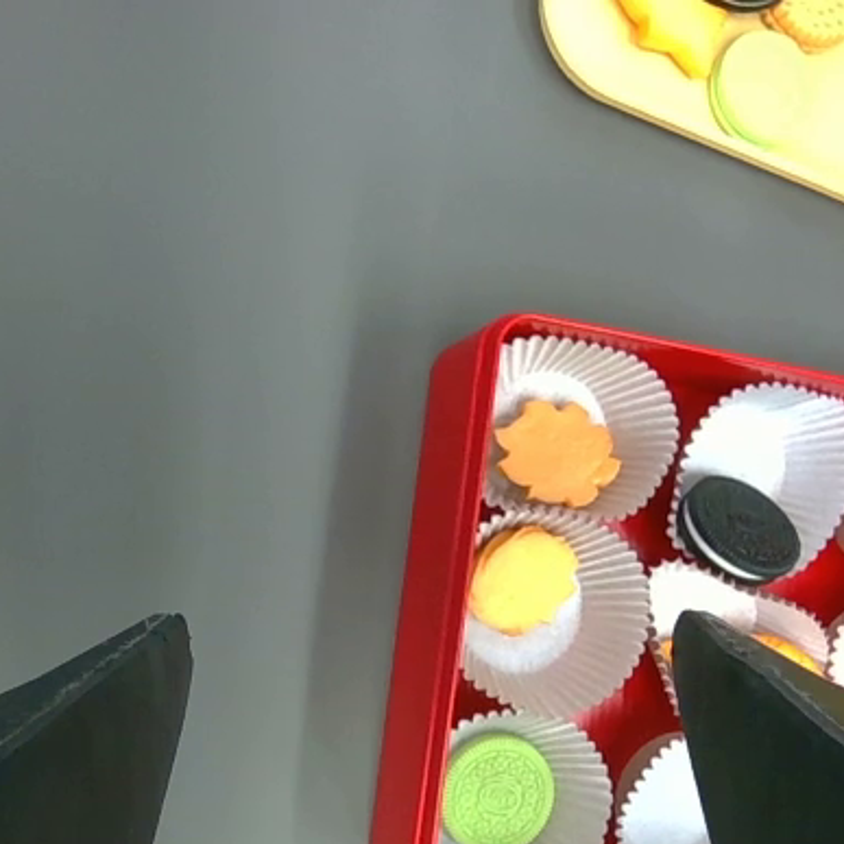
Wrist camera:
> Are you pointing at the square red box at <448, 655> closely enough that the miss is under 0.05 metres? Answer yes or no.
no
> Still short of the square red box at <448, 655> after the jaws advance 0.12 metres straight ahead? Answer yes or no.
no
